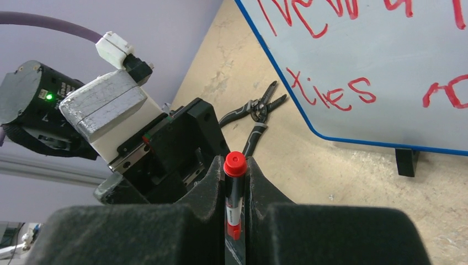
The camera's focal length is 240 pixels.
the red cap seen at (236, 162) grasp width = 0.01 meters
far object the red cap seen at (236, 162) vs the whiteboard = The whiteboard
